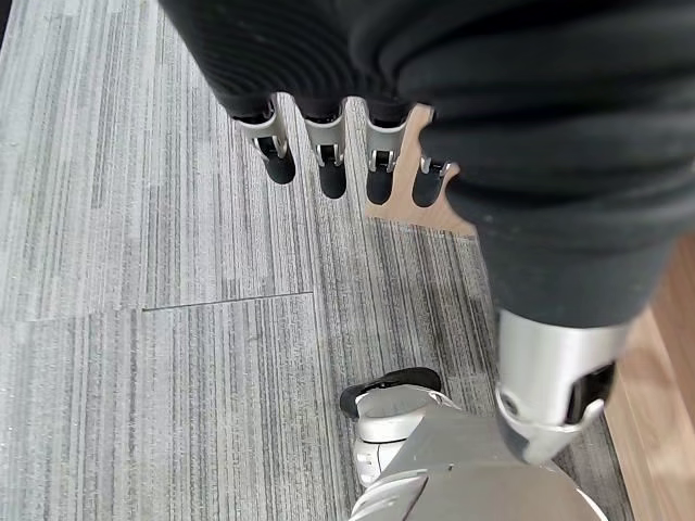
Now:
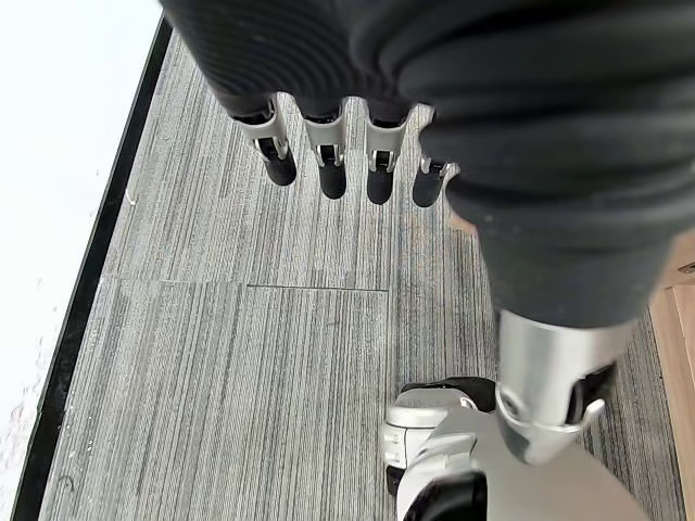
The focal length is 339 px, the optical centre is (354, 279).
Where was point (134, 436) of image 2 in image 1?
[26, 516]
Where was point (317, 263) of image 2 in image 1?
[227, 272]
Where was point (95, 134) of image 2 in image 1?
out of view
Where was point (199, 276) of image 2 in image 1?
[78, 308]
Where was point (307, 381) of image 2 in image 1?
[234, 409]
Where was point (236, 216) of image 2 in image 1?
[117, 229]
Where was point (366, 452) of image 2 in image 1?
[311, 471]
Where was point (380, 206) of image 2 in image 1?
[291, 200]
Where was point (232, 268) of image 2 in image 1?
[121, 292]
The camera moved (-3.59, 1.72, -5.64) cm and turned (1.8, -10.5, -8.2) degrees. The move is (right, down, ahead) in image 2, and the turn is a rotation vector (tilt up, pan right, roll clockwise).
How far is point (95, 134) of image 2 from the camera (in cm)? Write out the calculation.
Same point in image 1: out of view, so can't triangulate
Depth ≈ 75.4 cm
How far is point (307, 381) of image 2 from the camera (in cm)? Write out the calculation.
Same point in image 1: (234, 409)
Lens distortion: small
Corrected for the turn = (234, 409) rotated by (-1.8, 10.5, 8.2) degrees = (282, 401)
Parallax in x = 282 - 307 = -25 px
Pixels from centre = 282 - 354 = -72 px
Depth = (focal length × move right - pixels from centre × move ahead) / parallax = (339 × (-3.59) - (-72) × (-5.64)) / (-25) = (-1217.01 - 406.08) / (-25) = -1623.09 / (-25) = 64.9 cm
